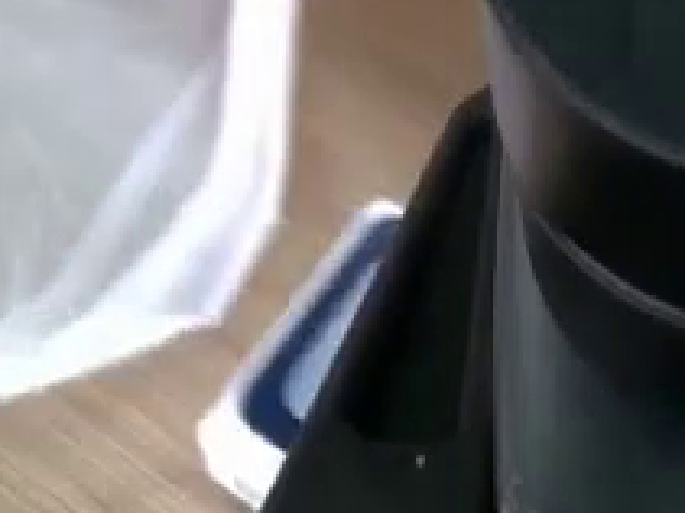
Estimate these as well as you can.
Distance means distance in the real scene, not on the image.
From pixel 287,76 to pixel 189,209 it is 61 millimetres.
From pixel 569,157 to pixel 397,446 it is 39 millimetres.
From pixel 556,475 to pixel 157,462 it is 384 millimetres.
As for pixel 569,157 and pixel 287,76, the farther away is pixel 287,76.
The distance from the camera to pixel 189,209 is 412 millimetres.
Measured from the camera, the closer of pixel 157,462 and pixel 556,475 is pixel 556,475.
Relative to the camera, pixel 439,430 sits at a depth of 86 millimetres.
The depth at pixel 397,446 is 83 millimetres.
